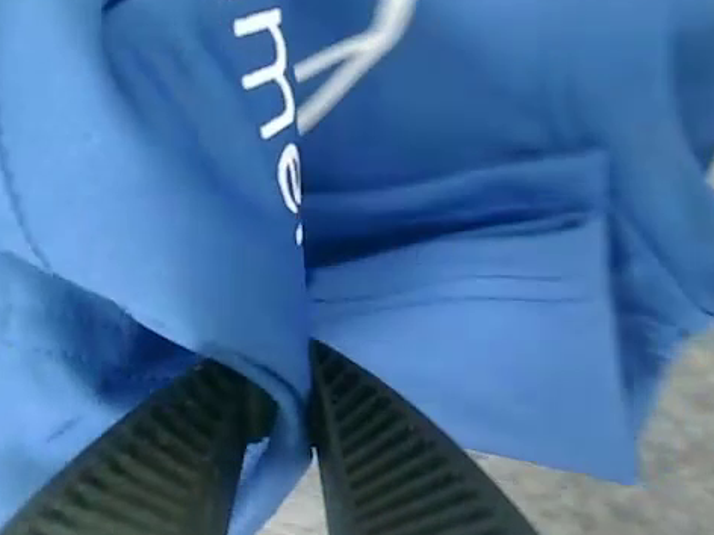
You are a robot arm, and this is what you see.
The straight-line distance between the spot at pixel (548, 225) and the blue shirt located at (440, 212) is 2.5 centimetres.
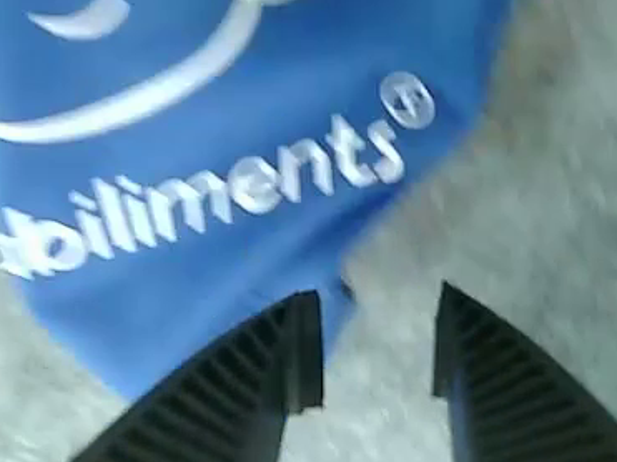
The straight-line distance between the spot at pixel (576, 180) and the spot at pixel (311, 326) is 11.1 centimetres.
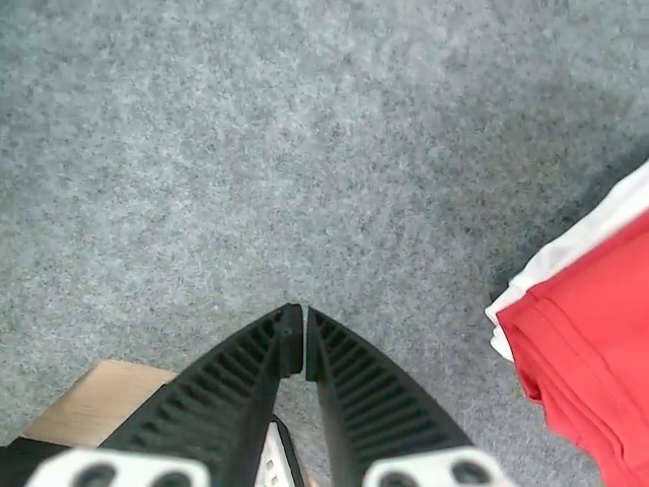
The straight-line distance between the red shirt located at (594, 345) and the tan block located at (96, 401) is 25.3 centimetres.
